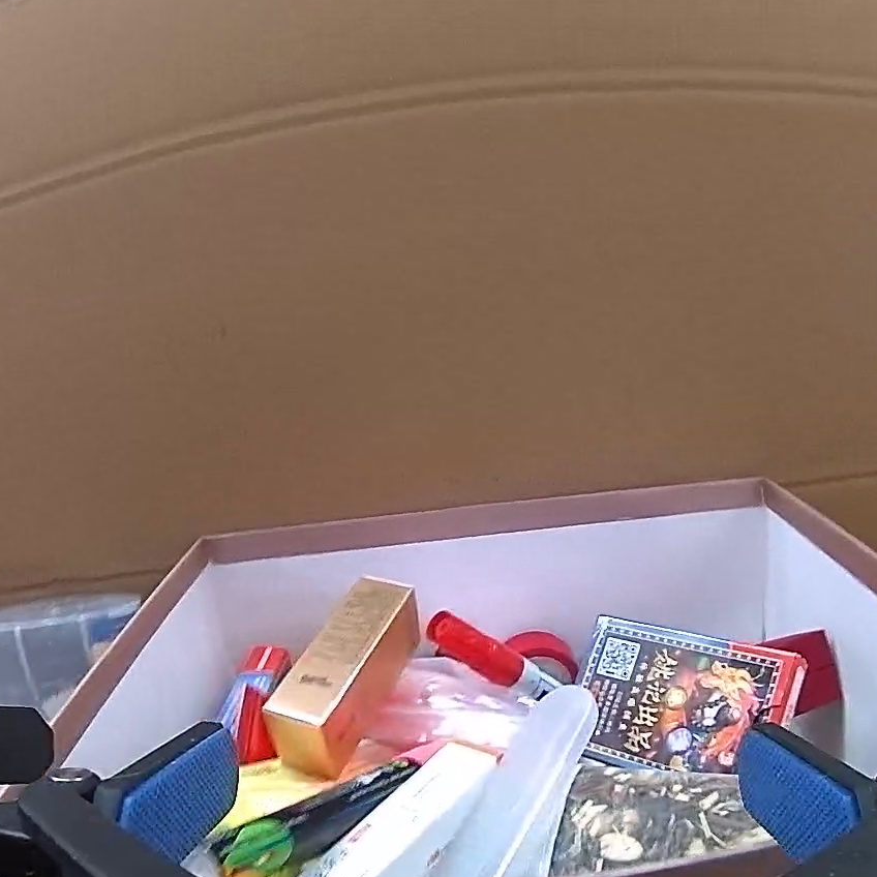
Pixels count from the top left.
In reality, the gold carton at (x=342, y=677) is 3.6 centimeters wide.
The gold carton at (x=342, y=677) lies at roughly 27.2 centimeters from the camera.
